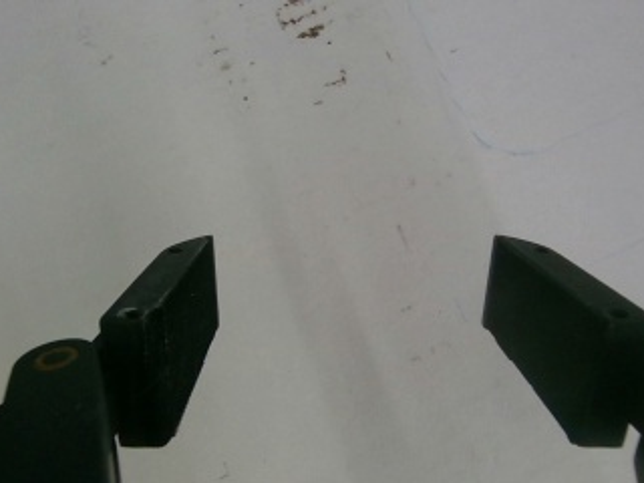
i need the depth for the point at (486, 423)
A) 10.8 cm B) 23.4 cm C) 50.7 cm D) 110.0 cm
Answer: B
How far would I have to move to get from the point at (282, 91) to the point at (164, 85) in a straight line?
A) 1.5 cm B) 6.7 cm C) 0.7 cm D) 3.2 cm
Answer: B
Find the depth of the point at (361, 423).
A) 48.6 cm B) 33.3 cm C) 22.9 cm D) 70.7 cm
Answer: C
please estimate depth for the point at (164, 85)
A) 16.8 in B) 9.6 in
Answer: B
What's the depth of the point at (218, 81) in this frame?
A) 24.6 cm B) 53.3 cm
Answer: A
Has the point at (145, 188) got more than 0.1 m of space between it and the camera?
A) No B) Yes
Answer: B
